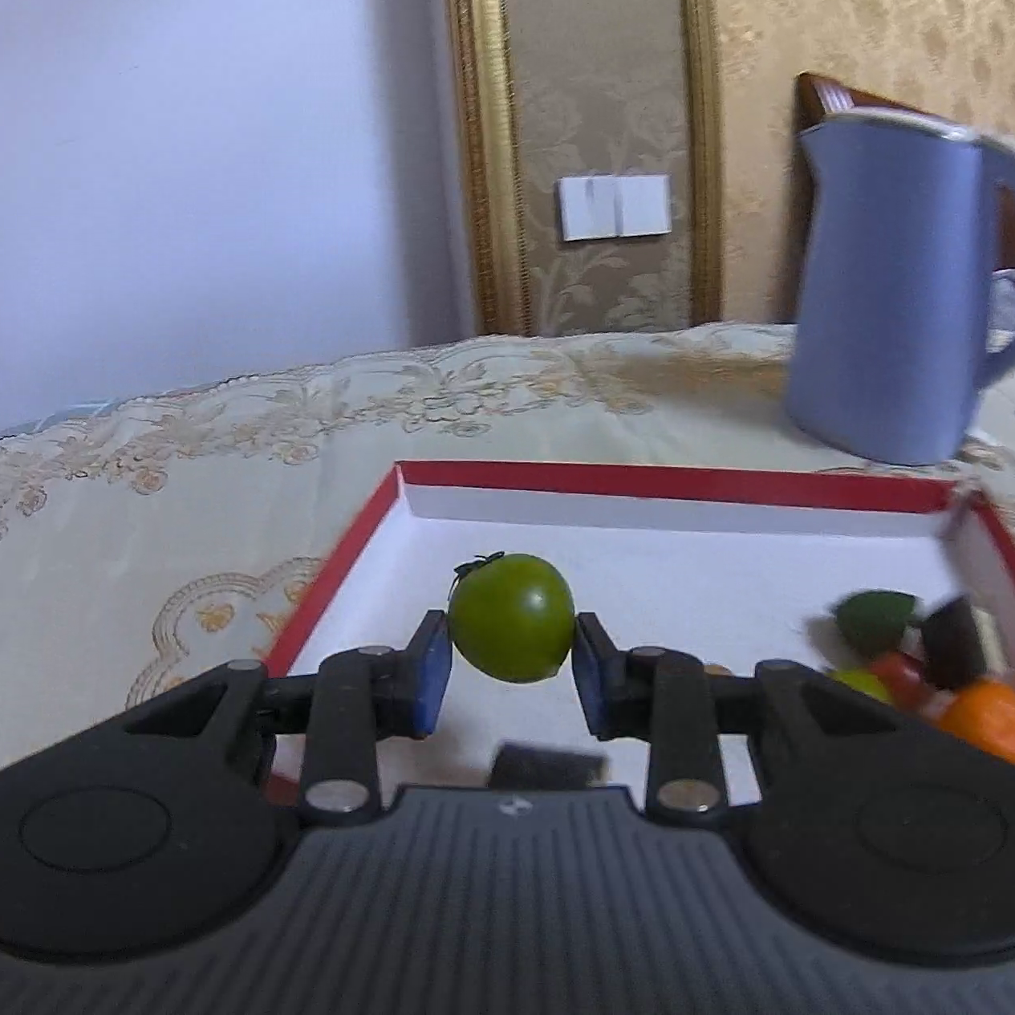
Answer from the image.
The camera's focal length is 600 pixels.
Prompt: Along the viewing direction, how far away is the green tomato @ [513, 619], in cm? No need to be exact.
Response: It's roughly 13cm from the lens.

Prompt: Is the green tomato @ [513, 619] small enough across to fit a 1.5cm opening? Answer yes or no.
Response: no

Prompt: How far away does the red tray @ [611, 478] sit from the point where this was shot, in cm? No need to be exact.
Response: About 30cm from the camera.

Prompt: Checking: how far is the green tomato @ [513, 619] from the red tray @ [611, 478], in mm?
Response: Estimated: 173mm.

